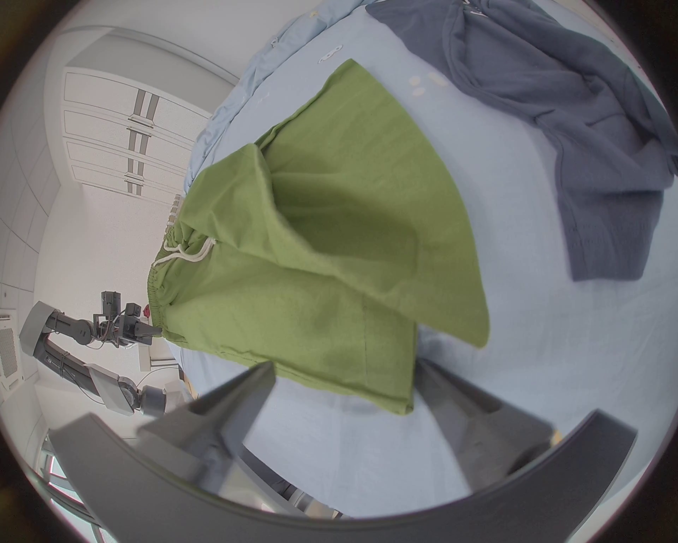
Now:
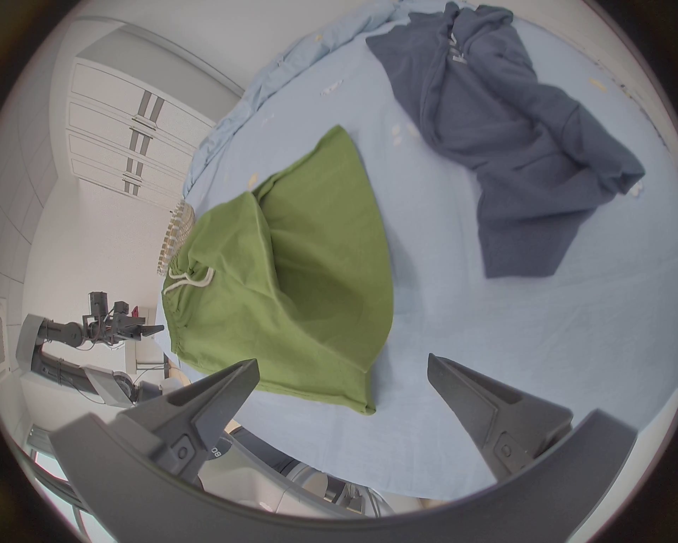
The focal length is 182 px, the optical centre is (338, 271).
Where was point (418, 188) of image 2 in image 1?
[461, 143]
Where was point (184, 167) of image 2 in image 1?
[186, 163]
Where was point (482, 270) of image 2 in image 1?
[568, 267]
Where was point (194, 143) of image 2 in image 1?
[193, 138]
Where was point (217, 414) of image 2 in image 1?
on the gripper
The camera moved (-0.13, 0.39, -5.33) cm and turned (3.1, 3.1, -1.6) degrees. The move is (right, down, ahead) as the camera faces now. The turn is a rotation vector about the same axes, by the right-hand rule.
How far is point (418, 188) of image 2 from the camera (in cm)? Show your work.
In image 1: (461, 143)
Lens distortion: too large to triangulate
Estimated depth ≈ 13.6 cm
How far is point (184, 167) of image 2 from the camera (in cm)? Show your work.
In image 1: (186, 163)
Lens distortion: too large to triangulate
Estimated depth ≈ 122.6 cm
